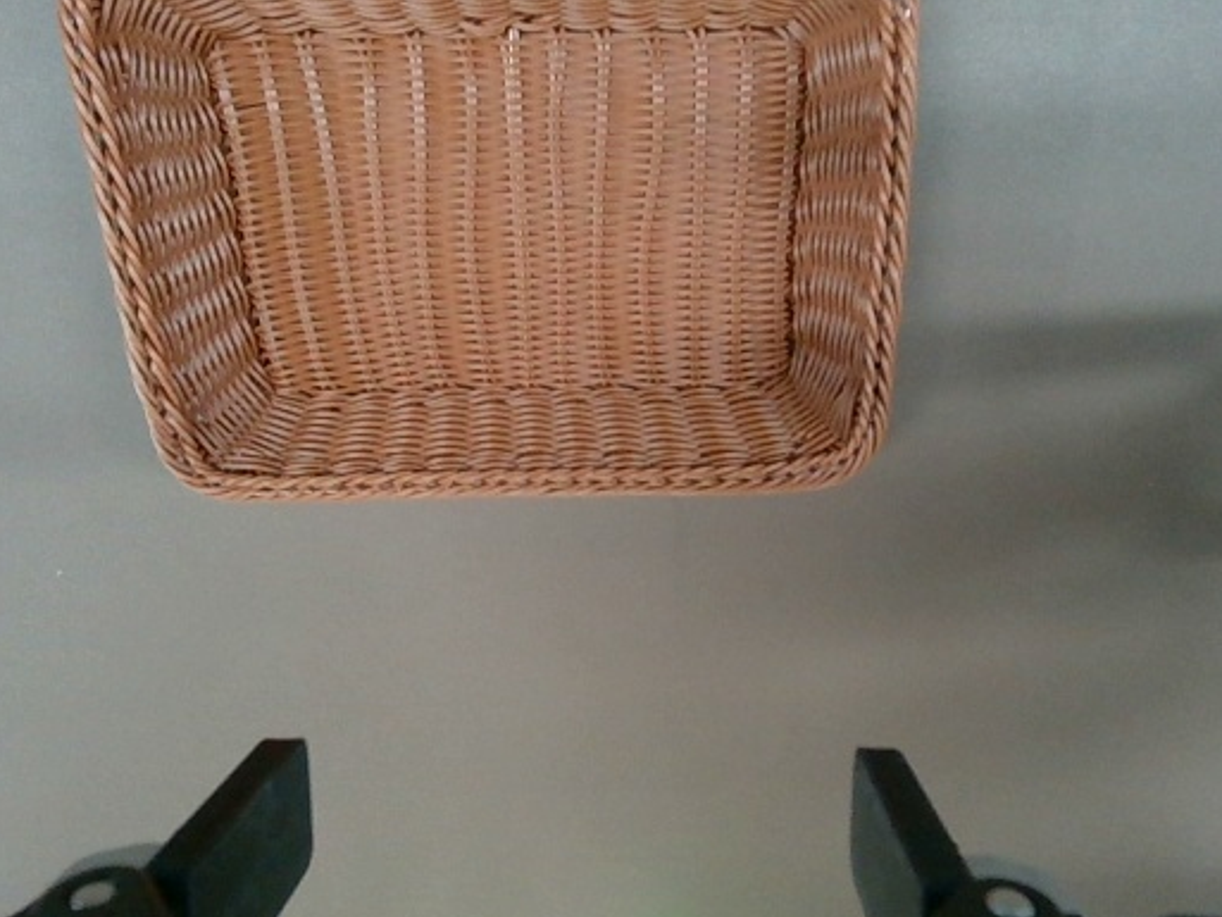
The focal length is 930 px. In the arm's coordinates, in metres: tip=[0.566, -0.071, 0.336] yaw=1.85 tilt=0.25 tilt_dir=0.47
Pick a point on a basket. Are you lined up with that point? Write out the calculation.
Basket: at (487, 206)
Going straight down, the gripper lands at: (589, 360)
Error right in the picture ~ -0.046 m
Error up in the picture ~ 0.079 m
Picture right, in the arm's axes = (cos(yaw), sin(yaw)) = (cos(1.85), sin(1.85)) = (-0.276, 0.961)
Picture up, in the arm's axes = (-sin(yaw), cos(yaw)) = (-0.961, -0.276)
Move = error right * picture right + error up * picture up = -0.046 * (-0.276, 0.961) + 0.079 * (-0.961, -0.276) = (-0.063, -0.066) m
Goal = tip + move = (0.566, -0.071) + (-0.063, -0.066) = (0.503, -0.137) m
Length of the move = sqrt((-0.063)**2 + (-0.066)**2) = 0.091 m
Lined up (within 0.02 m)? 0.091 >= 0.02, so no
